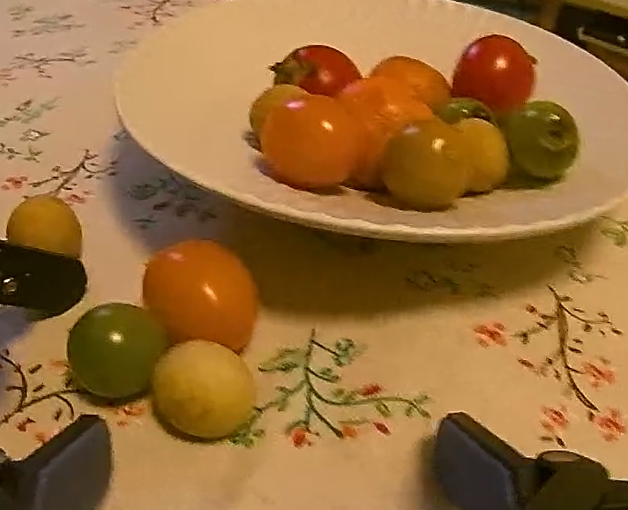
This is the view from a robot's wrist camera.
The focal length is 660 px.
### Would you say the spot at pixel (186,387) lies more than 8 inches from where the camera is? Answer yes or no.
No

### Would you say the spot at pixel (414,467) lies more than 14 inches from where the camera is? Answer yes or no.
No

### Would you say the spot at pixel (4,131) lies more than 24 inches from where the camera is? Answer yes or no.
No

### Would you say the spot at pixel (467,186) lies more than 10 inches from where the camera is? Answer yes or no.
No

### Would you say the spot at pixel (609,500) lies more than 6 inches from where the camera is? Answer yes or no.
No

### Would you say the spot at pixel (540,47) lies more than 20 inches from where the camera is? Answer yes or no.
No

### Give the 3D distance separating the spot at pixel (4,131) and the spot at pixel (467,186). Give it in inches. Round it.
9 inches

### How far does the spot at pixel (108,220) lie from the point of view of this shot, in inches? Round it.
9 inches

